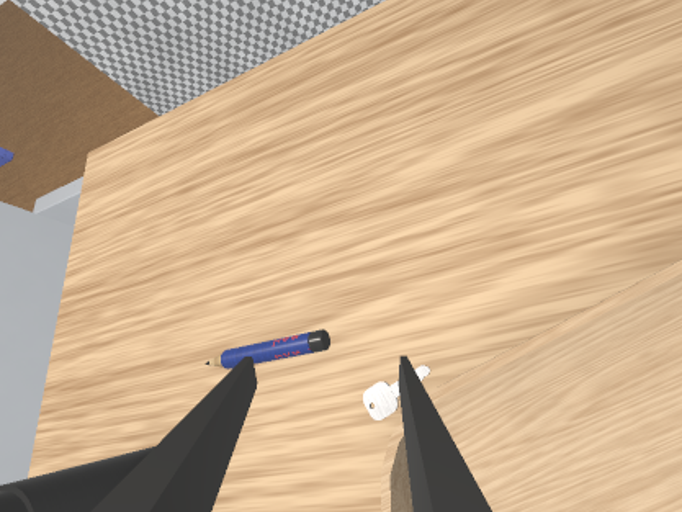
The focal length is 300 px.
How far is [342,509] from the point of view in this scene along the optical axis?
0.189 m

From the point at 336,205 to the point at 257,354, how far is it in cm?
13.8

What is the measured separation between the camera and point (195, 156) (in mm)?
376

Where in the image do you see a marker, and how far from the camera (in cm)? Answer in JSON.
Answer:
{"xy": [275, 349], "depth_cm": 23.1}

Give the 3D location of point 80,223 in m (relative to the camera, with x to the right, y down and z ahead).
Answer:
(-0.328, -0.039, 0.427)

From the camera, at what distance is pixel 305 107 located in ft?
1.078

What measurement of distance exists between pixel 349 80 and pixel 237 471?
358 mm

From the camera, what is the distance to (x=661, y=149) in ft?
0.588

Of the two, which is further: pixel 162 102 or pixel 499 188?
pixel 162 102

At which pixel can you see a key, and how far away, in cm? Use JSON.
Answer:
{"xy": [386, 396], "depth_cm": 19.7}

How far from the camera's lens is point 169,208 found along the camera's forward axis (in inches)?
14.35

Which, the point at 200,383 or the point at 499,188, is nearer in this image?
the point at 499,188

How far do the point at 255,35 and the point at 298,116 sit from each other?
30.1 centimetres

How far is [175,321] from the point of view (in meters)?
0.304

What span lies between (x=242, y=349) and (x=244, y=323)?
0.100 ft

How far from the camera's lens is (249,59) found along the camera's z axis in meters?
0.558

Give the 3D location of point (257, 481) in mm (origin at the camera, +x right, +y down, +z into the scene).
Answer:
(-60, 165, 219)

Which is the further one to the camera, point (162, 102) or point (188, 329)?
point (162, 102)

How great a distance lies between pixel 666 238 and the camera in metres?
0.163
